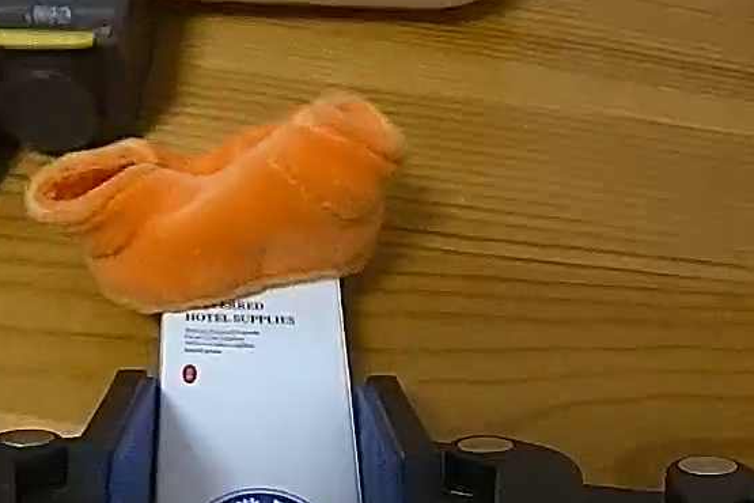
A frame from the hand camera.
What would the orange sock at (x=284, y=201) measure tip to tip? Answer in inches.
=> Best guess, 2 inches.
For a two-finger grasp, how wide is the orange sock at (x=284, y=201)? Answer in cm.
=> 2 centimetres
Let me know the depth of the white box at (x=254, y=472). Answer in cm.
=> 13 centimetres.
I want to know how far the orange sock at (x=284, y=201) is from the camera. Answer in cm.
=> Estimated at 16 centimetres.
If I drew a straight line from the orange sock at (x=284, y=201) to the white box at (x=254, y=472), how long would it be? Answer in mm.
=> About 43 millimetres, straight-line.
